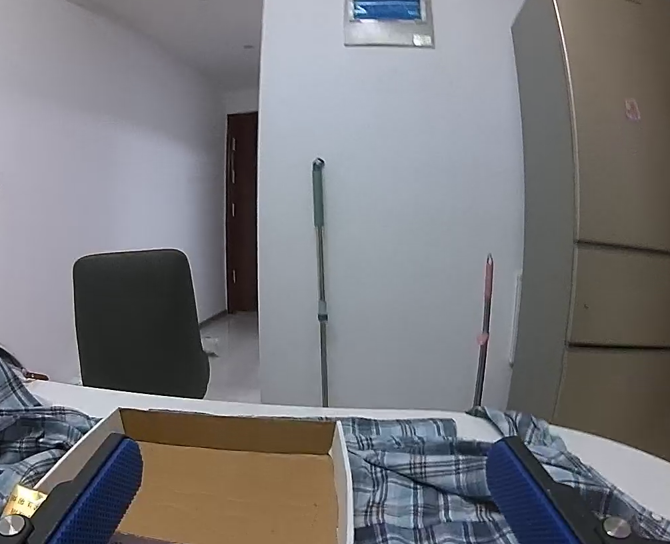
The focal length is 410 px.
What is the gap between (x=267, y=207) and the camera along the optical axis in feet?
4.802

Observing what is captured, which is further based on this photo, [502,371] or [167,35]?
[167,35]

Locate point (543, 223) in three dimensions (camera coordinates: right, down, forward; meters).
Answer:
(0.624, -0.158, 1.113)

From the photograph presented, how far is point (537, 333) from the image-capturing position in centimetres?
113.2

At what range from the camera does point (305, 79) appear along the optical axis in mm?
1396

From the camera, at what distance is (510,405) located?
1.340 m

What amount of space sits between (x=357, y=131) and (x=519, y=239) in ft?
2.229

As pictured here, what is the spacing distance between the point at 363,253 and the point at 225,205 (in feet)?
10.248

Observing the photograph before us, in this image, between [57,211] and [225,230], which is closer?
[57,211]

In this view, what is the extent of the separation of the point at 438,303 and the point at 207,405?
105.8 centimetres

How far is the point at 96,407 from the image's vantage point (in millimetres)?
465

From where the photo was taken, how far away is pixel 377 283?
4.707 feet

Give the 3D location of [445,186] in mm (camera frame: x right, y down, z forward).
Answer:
(380, -301, 1368)

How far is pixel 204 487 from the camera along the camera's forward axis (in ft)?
1.033

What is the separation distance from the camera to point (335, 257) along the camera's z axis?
144.7 cm

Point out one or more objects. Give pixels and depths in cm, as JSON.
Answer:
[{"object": "box", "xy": [233, 488], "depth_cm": 31.9}, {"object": "plaid shirt", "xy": [447, 515], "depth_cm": 28.8}]

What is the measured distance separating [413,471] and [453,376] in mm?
1157

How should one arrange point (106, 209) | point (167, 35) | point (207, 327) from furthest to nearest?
1. point (207, 327)
2. point (167, 35)
3. point (106, 209)
